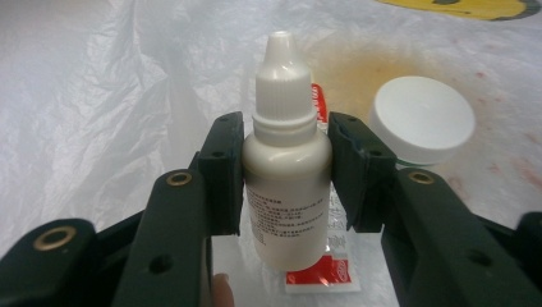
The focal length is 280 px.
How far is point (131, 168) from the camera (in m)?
0.155
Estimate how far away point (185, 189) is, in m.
0.069
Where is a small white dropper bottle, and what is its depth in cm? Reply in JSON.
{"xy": [286, 186], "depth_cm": 9.2}
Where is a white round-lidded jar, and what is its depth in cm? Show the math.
Position in the image: (423, 119)
Edges: (386, 83), (455, 151)
Apparent span = √((455 - 386)² + (151 - 83)²) = 97 px
Physical span ≈ 4.0 cm
Distance from the camera = focal length × physical span / apparent span = 280 × 4.0 / 97 = 11.5 cm
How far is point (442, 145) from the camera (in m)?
0.106
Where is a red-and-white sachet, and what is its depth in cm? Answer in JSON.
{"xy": [324, 275], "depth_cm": 12.5}
